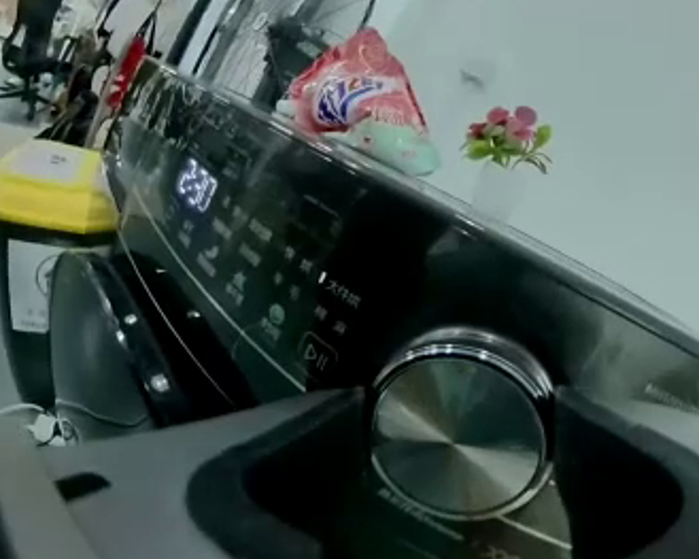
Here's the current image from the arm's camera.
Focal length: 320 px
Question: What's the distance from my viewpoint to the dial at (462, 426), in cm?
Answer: 9.2 centimeters

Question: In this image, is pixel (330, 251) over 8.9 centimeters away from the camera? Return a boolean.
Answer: true

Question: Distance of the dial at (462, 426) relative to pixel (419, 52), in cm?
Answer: 112.4 centimeters

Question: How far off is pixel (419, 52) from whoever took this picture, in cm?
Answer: 88.1 centimeters

